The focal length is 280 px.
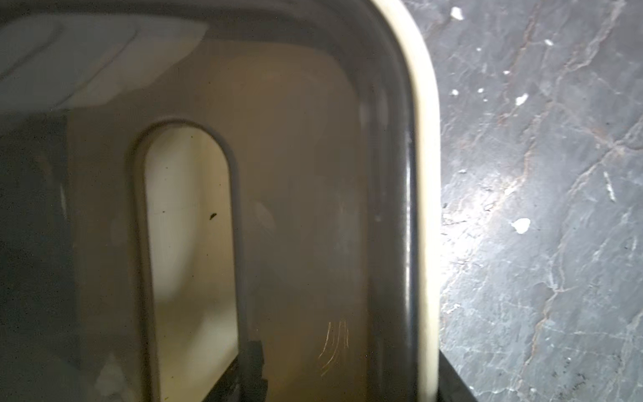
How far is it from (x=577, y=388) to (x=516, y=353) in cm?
3.8

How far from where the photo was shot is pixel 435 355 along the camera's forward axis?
0.06m

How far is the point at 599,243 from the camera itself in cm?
13.0

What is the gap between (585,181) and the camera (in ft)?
0.42

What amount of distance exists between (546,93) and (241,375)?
163 mm

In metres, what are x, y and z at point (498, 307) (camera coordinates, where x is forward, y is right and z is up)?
(0.134, 0.089, -0.050)

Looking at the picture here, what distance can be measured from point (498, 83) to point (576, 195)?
0.06 metres

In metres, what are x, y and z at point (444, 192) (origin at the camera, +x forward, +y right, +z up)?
(0.130, 0.059, 0.004)

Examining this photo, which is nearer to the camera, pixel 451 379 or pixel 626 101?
pixel 451 379

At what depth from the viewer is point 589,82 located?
124 mm

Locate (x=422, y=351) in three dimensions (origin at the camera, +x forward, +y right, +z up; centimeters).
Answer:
(5.9, 2.2, -3.1)

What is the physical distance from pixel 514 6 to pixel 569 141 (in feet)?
0.21

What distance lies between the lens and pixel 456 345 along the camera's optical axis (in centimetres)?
13.6

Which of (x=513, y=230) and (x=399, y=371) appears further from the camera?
(x=513, y=230)

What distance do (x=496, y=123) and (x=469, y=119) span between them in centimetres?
1.3

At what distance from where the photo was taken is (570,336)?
13.4 cm

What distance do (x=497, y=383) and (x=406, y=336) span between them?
11.8 centimetres

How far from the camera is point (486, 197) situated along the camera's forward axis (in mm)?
130

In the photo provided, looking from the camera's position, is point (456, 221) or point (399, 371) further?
point (456, 221)

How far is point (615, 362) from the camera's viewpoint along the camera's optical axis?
0.440ft

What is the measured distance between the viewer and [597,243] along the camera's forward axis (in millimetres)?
130
